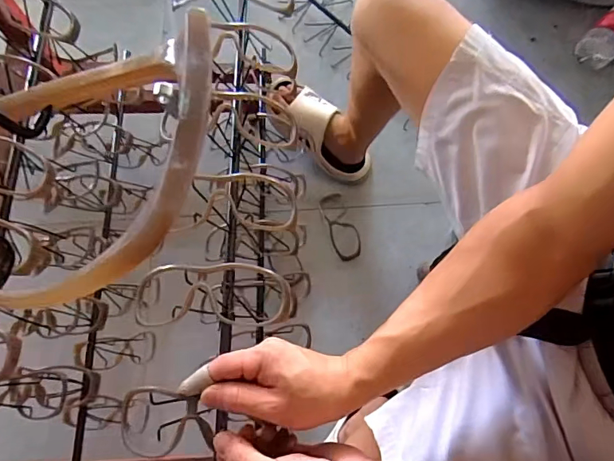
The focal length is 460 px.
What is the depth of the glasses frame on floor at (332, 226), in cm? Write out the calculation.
Edges: (328, 193), (353, 260)
Real size ≈ 15.2 cm
Size in the image = √((353 - 328)² + (260 - 193)²) = 72 px
Depth = focal length · real size / size in the image = 460 · 15.2 / 72 = 97.1 cm
